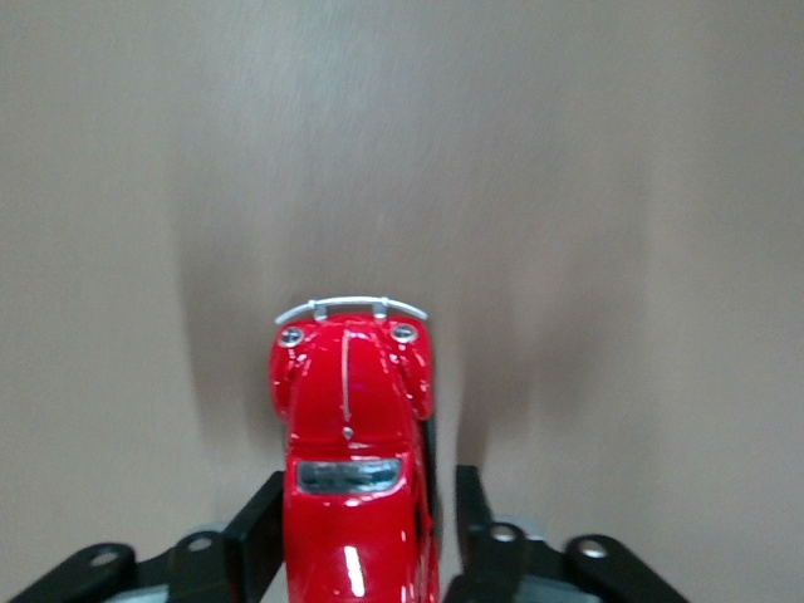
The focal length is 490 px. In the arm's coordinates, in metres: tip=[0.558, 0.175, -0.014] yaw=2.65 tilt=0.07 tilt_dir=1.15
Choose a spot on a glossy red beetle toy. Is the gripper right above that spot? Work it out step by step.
Glossy red beetle toy: pixel (349, 376)
Spot straight below the gripper: (375, 491)
Offset right in the image ~ -0.003 m
Offset up in the image ~ 0.050 m
Image right, in the arm's axes = (cos(yaw), sin(yaw)) = (cos(2.65), sin(2.65)) = (-0.882, 0.472)
Image up, in the arm's axes = (-sin(yaw), cos(yaw)) = (-0.472, -0.882)
Move = offset right * image right + offset up * image up = -0.003 * (-0.882, 0.472) + 0.050 * (-0.472, -0.882) = (-0.021, -0.046) m
New position = tip + move = (0.558, 0.175) + (-0.021, -0.046) = (0.537, 0.129) m
Length of the move = sqrt((-0.021)**2 + (-0.046)**2) = 0.051 m
Lined up (within 0.02 m)? 0.051 >= 0.02, so no
